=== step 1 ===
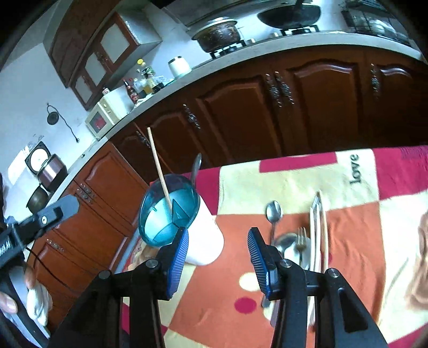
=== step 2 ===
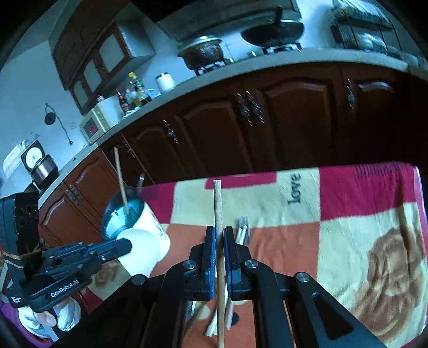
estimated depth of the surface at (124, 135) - 0.913 m.
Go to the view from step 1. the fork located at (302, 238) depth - 0.229 m.
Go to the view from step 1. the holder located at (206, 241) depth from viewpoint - 0.251 m.
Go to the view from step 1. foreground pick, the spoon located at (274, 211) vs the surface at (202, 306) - The surface at (202, 306).
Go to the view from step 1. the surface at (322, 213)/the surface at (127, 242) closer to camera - The surface at (322, 213).
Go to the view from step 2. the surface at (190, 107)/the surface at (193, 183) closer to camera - The surface at (193, 183).
